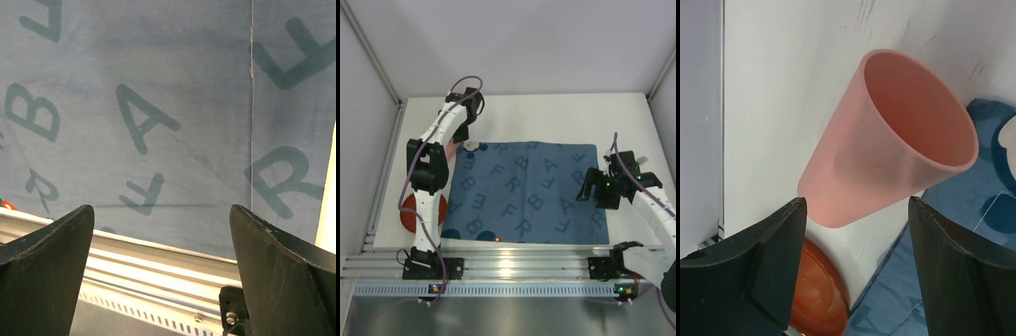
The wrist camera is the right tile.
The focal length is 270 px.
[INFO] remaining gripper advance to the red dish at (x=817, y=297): 22 mm
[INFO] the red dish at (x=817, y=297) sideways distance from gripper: left by 52 mm
